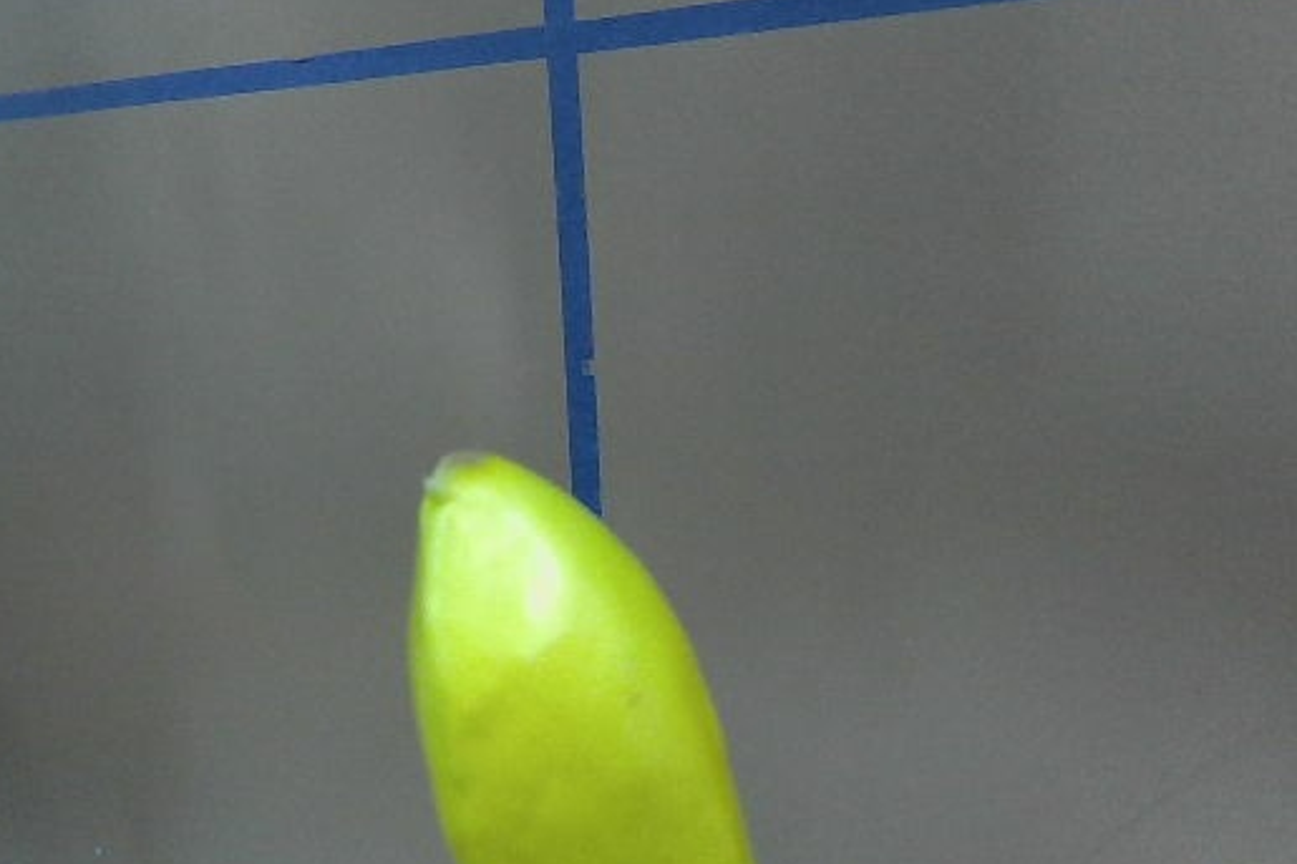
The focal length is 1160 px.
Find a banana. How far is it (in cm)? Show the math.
Position in the image: (590, 812)
Edge pixels: (422, 743), (701, 673)
Size in the image = sqrt((701 - 422)^2 + (743 - 673)^2) = 288 px
True size: about 3.8 cm
Depth = focal length * true size / size in the image = 1160 * 3.8 / 288 = 15.3 cm
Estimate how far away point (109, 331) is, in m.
0.442
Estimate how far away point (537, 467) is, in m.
0.382
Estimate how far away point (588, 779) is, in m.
0.141
